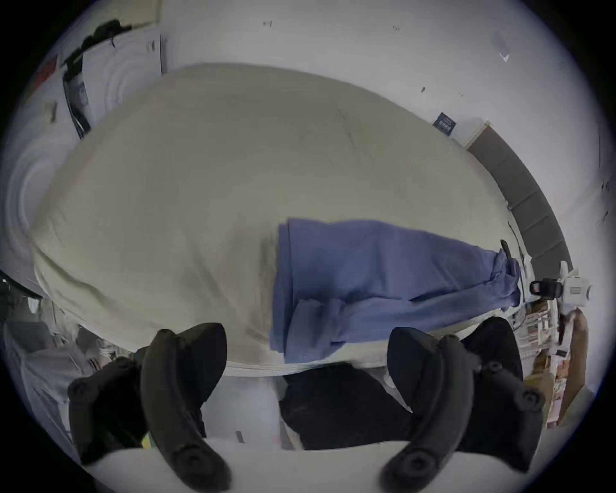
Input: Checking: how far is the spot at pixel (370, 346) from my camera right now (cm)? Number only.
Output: 22.2
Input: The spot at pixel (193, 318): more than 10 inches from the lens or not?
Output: No.
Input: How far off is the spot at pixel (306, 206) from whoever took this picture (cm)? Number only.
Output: 24.8
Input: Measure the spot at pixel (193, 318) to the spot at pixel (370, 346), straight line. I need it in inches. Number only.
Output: 8.9
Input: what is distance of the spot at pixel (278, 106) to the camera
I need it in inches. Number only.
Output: 14.1
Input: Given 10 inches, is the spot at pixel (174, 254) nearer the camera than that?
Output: Yes.
